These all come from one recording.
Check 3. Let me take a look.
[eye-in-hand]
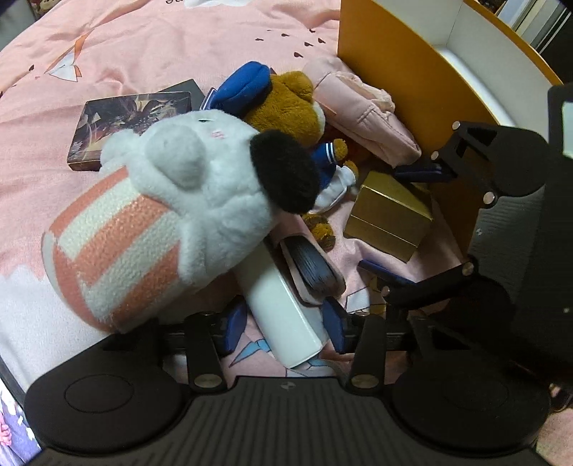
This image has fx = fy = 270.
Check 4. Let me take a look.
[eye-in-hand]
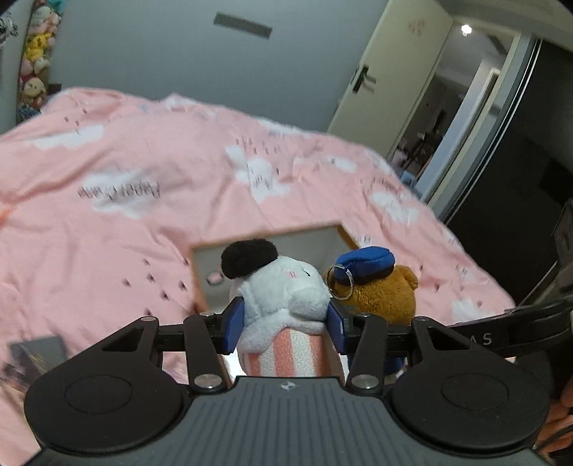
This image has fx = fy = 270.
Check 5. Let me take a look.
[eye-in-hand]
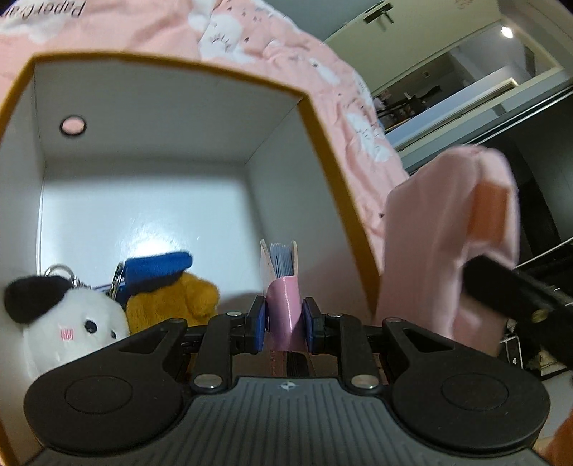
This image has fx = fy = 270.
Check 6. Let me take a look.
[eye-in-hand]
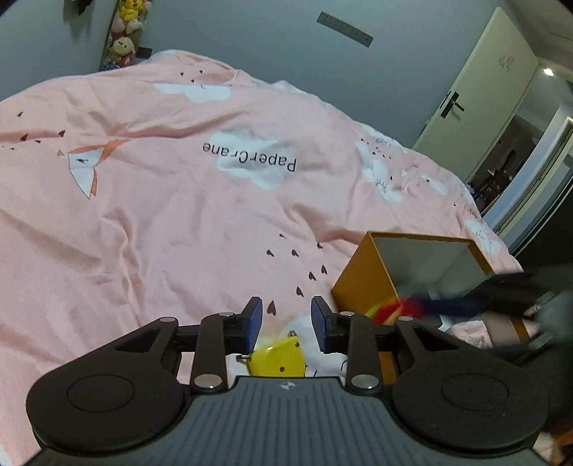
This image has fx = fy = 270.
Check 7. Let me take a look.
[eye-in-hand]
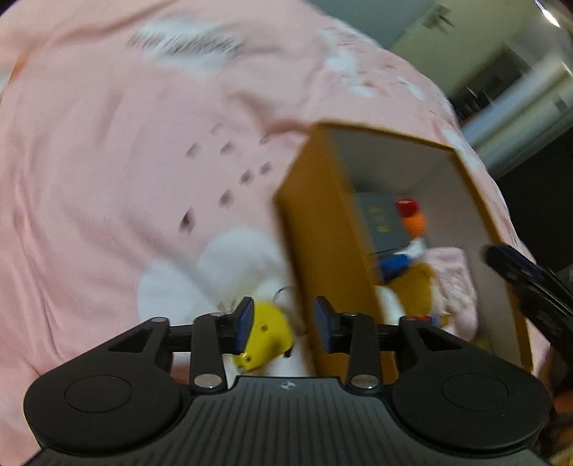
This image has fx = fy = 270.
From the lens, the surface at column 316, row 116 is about 33cm away.
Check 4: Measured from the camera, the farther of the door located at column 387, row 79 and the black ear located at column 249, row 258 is the door.
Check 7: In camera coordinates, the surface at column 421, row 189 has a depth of 34cm.
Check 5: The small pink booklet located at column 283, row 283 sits 14cm from the camera.
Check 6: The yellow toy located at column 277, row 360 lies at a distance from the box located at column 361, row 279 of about 13cm.
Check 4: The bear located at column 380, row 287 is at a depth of 16cm.
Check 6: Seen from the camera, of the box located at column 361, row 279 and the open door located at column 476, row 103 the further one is the open door.
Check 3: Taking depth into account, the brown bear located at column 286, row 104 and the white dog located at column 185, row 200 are 9cm apart.
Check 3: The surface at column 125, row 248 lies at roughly 6cm from the camera.
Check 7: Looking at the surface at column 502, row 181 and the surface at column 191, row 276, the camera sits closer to the surface at column 191, row 276.
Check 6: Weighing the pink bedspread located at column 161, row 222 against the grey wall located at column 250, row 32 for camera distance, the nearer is the pink bedspread.
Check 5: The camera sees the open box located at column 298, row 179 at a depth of 21cm.
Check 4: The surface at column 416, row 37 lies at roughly 159cm from the camera.
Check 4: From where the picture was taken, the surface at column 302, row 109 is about 198cm away.
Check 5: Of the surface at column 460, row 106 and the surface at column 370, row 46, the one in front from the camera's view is the surface at column 370, row 46.
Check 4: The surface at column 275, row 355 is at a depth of 12cm.
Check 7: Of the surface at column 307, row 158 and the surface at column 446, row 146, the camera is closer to the surface at column 307, row 158.
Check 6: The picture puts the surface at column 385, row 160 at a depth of 70cm.
